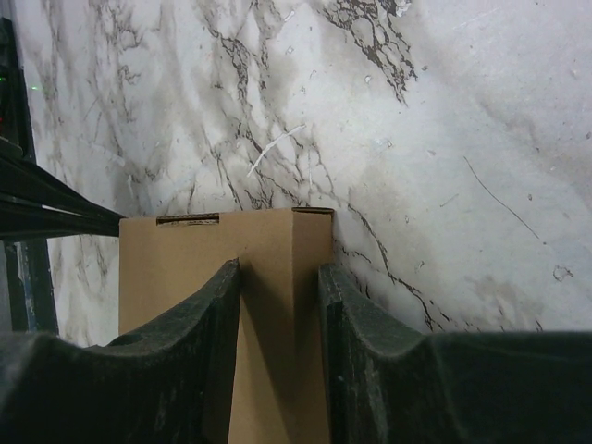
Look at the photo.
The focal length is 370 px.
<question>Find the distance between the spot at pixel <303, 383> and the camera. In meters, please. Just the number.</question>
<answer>0.137</answer>
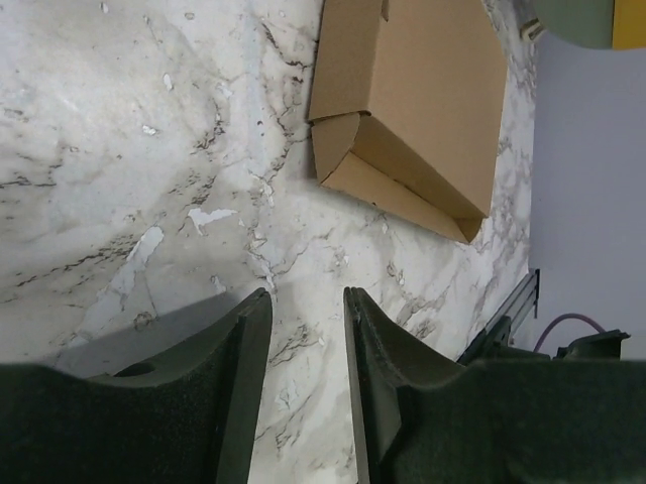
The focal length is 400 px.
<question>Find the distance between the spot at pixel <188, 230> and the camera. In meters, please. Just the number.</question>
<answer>0.132</answer>
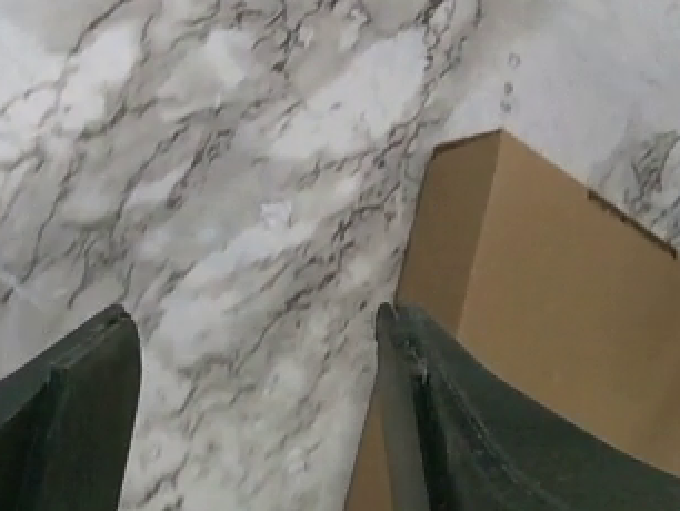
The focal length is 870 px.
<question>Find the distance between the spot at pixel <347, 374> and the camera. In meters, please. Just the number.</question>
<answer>0.254</answer>
